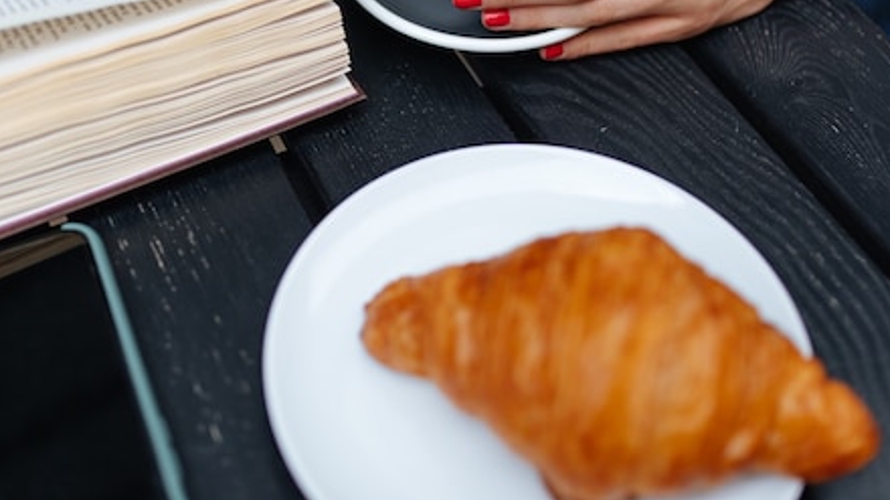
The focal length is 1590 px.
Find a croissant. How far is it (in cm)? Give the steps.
Location: (617, 371)
Edges: (371, 302), (876, 440)
Size in the image = √((876 - 371)² + (440 - 302)²) = 524 px
Real size ≈ 17.2 cm
Depth = focal length · real size / size in the image = 1590 · 17.2 / 524 = 52.2 cm
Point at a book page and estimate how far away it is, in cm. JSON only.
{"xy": [43, 49], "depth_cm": 61.6}
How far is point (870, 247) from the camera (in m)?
0.63
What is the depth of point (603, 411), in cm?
51.3
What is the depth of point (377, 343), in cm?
57.1
